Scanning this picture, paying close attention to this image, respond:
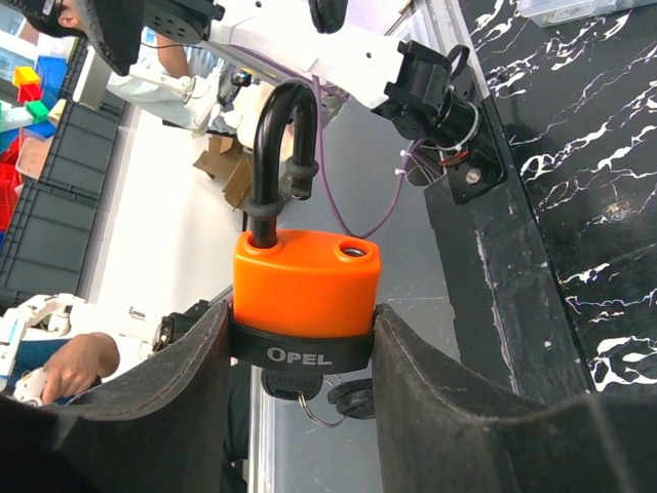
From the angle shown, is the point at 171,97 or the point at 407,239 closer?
the point at 407,239

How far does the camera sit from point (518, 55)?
1.781 feet

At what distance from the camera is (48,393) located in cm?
78.8

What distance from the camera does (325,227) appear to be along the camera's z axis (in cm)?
78.1

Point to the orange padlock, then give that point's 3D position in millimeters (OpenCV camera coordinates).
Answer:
(306, 279), at (-6, 9, 124)

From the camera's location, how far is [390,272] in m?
0.616

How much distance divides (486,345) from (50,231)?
2.159 m

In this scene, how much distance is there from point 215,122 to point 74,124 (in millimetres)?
1293

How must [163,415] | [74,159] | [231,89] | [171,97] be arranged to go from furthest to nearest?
[74,159] → [171,97] → [231,89] → [163,415]

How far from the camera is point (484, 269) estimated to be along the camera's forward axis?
1.627ft

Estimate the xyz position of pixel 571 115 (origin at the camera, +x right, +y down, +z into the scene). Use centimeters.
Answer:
(24.8, -13.4, 46.4)

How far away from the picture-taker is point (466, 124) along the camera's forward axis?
533mm

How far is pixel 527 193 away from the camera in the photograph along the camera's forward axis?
481mm

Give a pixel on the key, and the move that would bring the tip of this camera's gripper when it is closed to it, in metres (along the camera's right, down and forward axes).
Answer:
(291,386), offset (0.001, 0.027, -0.003)

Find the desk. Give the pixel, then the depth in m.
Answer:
(655,154), 0.391 m

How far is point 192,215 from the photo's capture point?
103.08 inches

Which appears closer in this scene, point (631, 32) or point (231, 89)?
point (631, 32)

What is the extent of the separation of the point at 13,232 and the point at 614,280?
226.4cm

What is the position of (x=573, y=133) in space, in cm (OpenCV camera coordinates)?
(24.7, -11.5, 45.8)

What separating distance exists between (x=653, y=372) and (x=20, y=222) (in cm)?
232.5
